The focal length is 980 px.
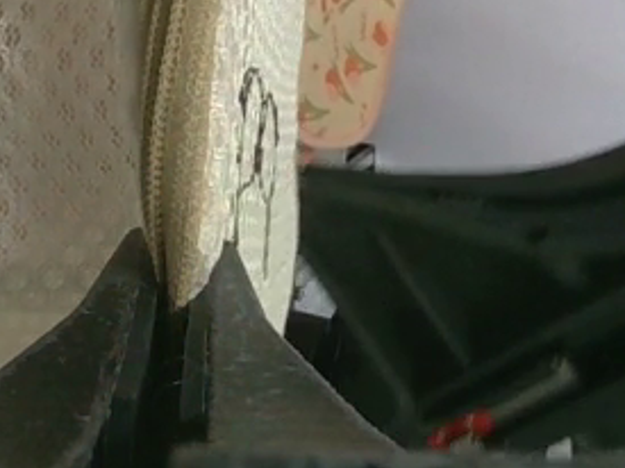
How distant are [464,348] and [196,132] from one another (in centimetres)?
18.5

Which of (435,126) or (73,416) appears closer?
(73,416)

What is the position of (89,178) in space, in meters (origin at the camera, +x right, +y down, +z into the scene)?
(-0.033, -0.008, 0.143)

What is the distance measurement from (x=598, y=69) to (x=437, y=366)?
20.13 inches

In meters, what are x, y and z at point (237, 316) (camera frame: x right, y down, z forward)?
(-0.008, 0.009, 0.106)

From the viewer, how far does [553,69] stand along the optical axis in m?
0.760

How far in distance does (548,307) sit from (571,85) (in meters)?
0.516

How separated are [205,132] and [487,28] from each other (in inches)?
26.62

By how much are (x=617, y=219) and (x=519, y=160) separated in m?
0.536

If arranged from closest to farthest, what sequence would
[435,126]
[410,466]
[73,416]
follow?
[410,466]
[73,416]
[435,126]

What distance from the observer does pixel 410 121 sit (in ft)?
2.687

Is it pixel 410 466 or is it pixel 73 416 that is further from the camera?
pixel 73 416

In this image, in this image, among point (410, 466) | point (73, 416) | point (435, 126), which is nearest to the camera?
point (410, 466)

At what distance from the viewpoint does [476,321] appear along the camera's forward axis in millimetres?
293

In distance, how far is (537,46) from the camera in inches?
29.90

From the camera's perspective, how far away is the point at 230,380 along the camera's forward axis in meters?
0.090

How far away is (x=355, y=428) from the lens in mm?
79

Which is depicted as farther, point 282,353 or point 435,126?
point 435,126

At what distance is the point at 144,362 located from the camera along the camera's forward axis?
9.5 centimetres

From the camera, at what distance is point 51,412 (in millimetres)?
80

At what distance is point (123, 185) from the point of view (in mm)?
142

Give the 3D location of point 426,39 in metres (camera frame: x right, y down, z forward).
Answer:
(0.090, -0.157, 0.789)

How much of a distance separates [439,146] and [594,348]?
55.1 cm
